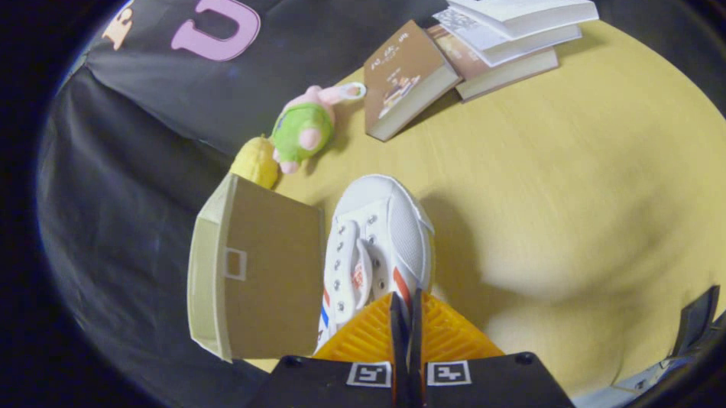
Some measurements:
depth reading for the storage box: 28cm
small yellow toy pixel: (x=256, y=160)
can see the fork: 0
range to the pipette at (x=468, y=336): No pipette in this image
